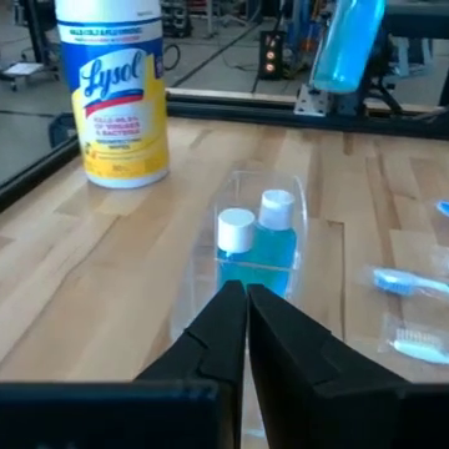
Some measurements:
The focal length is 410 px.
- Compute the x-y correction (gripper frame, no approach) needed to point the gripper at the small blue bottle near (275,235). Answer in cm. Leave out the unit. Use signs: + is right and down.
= +3.0, +3.2
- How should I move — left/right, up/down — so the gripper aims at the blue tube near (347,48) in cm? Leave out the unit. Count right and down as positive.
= +13.9, -9.1
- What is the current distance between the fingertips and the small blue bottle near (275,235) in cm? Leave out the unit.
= 13.8
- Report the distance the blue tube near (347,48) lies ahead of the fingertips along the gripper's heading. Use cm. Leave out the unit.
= 37.9
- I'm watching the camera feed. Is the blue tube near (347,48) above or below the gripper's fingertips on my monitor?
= above
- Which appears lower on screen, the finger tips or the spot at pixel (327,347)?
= the spot at pixel (327,347)
